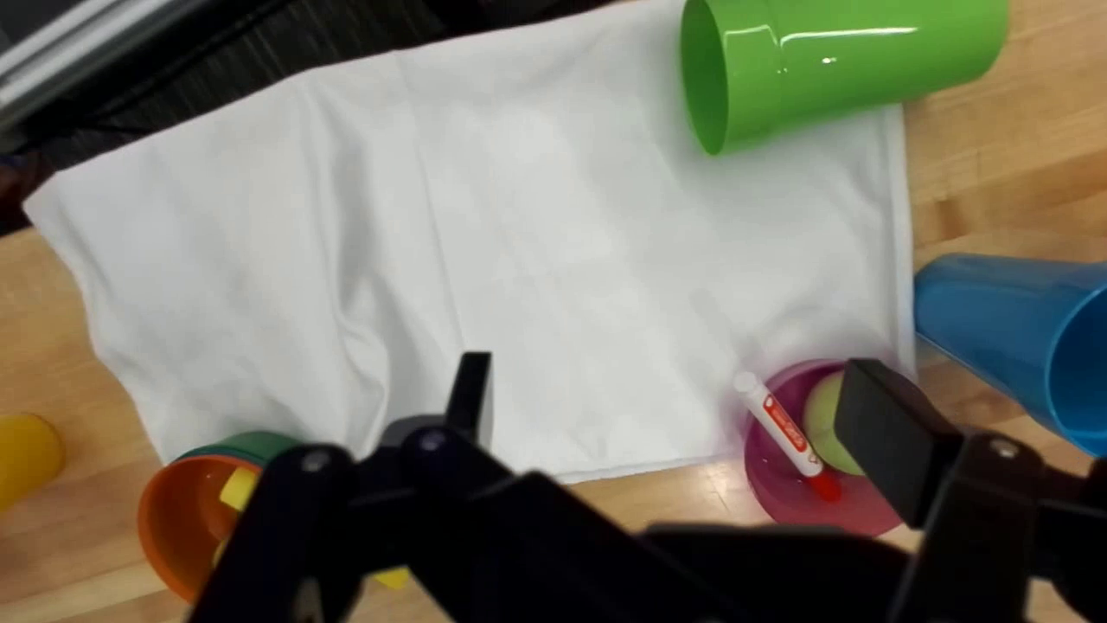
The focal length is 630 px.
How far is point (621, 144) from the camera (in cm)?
41.0
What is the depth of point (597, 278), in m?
0.429
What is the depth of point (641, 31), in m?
0.389
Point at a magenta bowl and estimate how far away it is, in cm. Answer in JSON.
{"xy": [777, 490], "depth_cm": 43.1}
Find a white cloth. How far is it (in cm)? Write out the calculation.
Location: (553, 215)
Endpoints: (95, 351), (906, 184)
Size in pixels = sqrt((906 - 95)^2 + (351 - 184)^2) = 828 px
Real size: about 55.9 cm
Distance from the camera = focal length * real size / size in pixels = 630 * 55.9 / 828 = 42.5 cm
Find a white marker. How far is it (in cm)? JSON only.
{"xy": [783, 428], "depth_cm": 39.1}
